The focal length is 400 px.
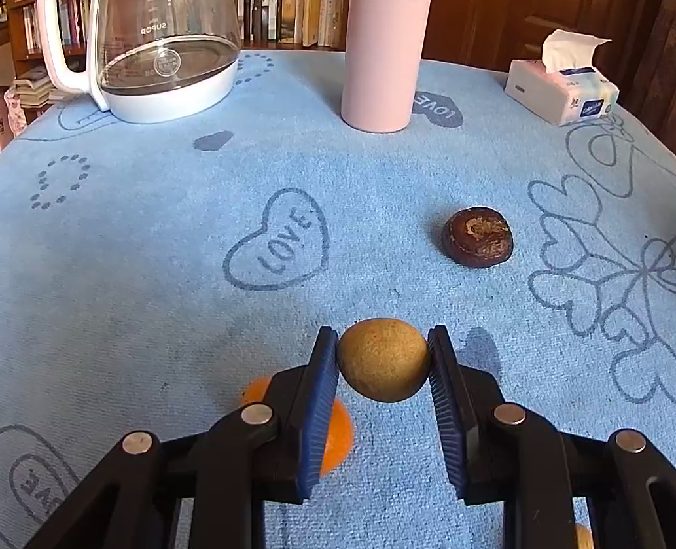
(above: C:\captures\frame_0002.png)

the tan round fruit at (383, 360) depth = 108 mm
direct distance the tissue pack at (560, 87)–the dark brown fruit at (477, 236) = 267 mm
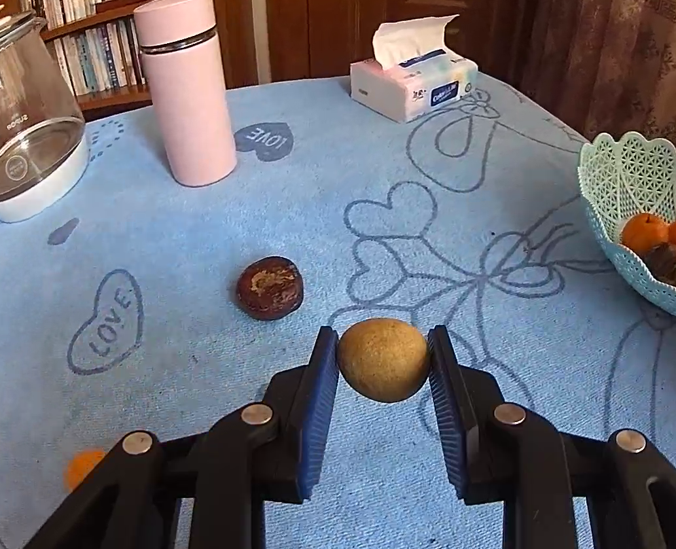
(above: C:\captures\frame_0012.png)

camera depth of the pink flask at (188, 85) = 268 mm
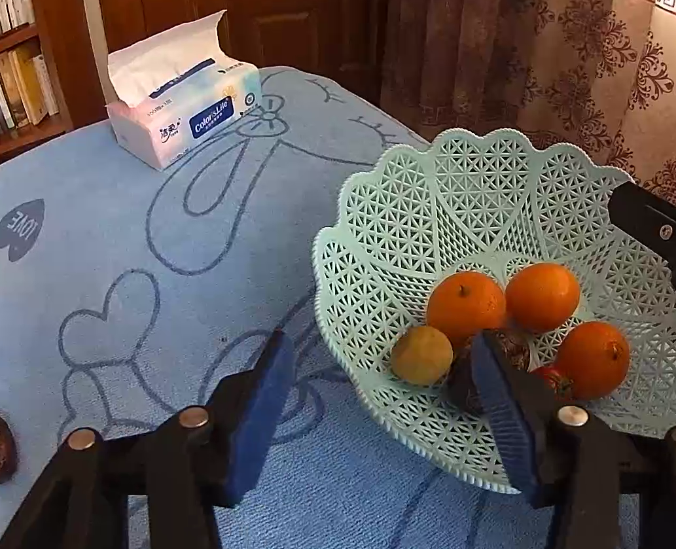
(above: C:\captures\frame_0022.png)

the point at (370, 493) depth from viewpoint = 155 mm
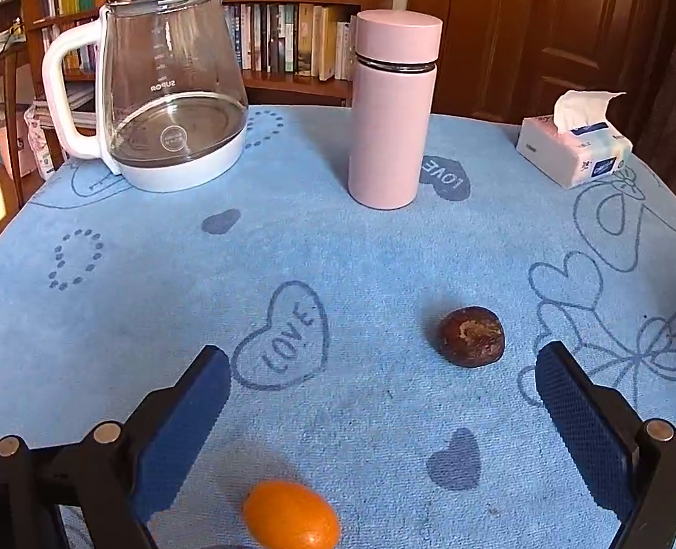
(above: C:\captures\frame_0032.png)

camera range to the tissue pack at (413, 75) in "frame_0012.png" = 373 mm
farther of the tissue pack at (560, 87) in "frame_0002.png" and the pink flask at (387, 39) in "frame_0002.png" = The tissue pack
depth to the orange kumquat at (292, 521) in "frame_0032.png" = 145 mm
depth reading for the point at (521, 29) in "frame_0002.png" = 928 mm
